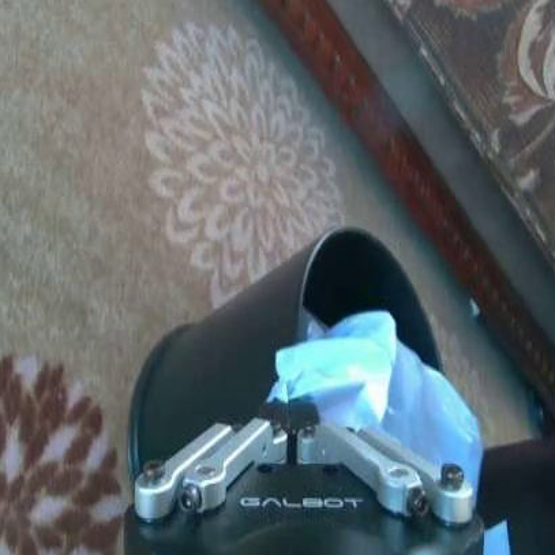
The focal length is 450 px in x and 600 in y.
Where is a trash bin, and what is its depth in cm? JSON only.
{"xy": [209, 374], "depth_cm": 40.3}
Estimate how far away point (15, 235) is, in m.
0.459
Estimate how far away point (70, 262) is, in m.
0.490
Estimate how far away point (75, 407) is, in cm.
45.2
